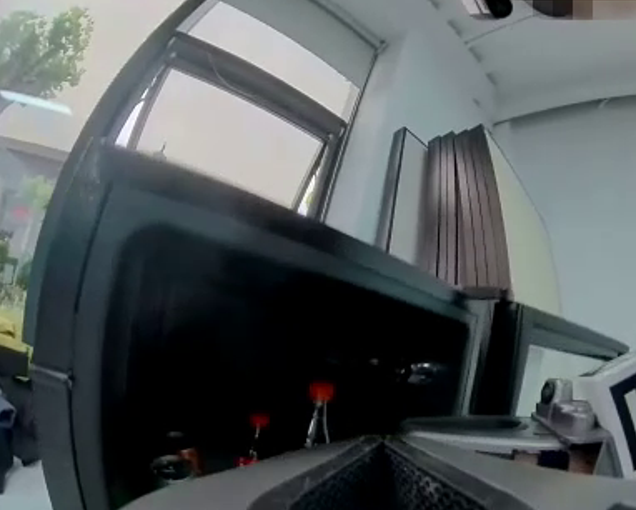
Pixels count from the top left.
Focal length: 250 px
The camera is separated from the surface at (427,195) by 90.7 centimeters.
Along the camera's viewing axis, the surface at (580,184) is 100.9 centimeters out.
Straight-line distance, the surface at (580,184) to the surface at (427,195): 112.1 centimeters.
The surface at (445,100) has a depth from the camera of 121.2 centimeters.
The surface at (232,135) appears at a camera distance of 109.9 centimeters.
